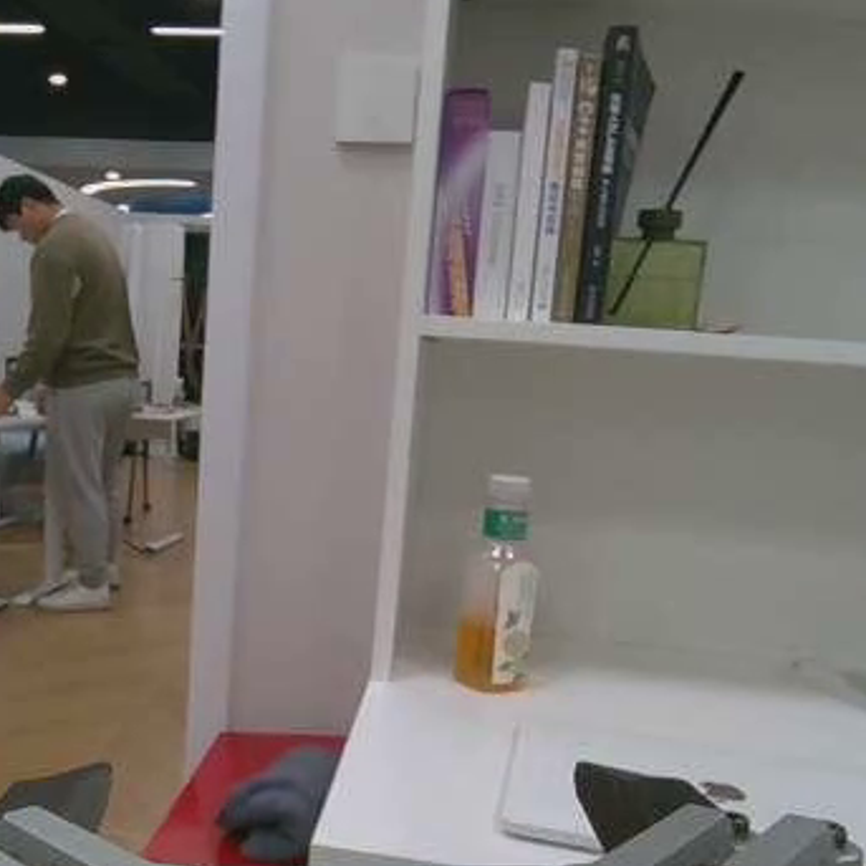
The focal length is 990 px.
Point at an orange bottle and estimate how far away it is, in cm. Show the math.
Location: (501, 584)
Edges: (486, 691), (516, 476)
Span in the image = sqrt((516 - 486)^2 + (691 - 476)^2) = 217 px
Physical span: about 20.3 cm
Distance from the camera = focal length * physical span / span in the image = 990 * 20.3 / 217 = 92.6 cm
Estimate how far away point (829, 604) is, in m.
1.09
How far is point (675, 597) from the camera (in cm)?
111.8
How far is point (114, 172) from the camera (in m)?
5.83
